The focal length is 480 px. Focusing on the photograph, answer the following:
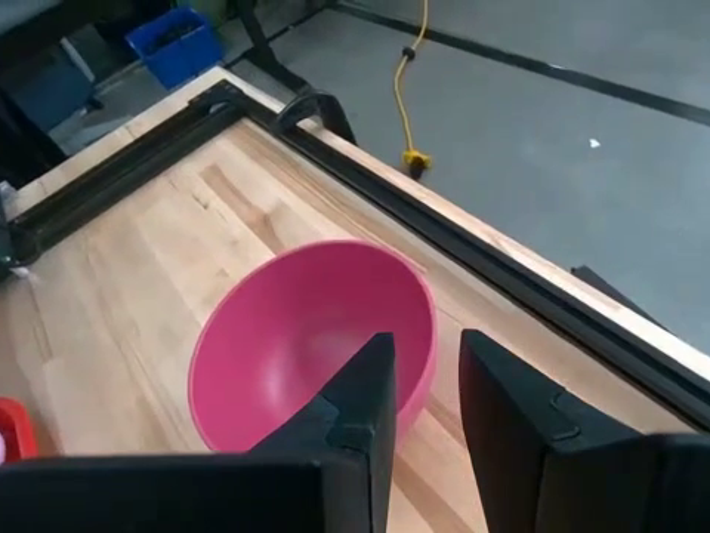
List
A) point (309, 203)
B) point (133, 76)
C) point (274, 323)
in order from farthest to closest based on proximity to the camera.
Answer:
point (133, 76)
point (309, 203)
point (274, 323)

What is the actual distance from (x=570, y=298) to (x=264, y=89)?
2.69 meters

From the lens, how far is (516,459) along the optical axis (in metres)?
0.07

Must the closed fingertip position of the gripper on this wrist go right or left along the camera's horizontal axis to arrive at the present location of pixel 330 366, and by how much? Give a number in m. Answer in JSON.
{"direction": "left", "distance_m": 0.033}

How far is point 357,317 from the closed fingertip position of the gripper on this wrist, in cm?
22.2

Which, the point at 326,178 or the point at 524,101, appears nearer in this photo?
the point at 326,178

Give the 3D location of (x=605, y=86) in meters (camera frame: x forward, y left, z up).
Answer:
(1.837, -0.992, 0.711)

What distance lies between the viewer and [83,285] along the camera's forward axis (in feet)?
1.67

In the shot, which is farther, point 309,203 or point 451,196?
point 451,196

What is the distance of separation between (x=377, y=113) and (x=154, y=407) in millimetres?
2034

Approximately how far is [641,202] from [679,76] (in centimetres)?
69.1

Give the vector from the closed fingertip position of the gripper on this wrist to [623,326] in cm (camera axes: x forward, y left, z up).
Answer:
(17.7, -14.9, -1.8)

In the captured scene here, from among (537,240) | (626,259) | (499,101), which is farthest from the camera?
(499,101)

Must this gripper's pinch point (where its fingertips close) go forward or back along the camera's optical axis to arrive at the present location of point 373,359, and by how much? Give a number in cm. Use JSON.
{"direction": "back", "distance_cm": 2.0}

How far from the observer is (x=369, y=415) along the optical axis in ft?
0.22

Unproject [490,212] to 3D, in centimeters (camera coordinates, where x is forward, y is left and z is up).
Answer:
(161.7, -46.4, 18.4)

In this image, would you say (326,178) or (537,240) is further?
(537,240)

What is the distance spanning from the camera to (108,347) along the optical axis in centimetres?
43.7

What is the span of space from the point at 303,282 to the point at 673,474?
30.3 centimetres

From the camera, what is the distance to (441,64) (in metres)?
2.32

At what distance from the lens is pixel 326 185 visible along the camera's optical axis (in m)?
0.49

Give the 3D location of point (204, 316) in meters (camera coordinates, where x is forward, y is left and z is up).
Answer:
(0.425, 0.130, -0.043)

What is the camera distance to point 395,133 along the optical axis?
2072 mm

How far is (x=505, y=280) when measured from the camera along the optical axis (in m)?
0.34

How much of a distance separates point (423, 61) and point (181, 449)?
2.39 meters

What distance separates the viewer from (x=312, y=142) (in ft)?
1.72
